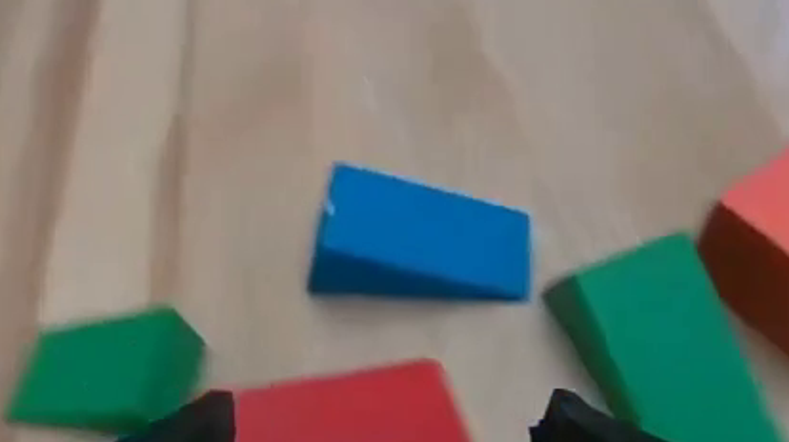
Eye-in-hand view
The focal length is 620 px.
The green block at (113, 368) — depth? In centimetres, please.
16.7 cm.
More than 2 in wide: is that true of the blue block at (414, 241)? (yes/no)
No.
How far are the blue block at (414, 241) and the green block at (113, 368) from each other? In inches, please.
3.5 in.
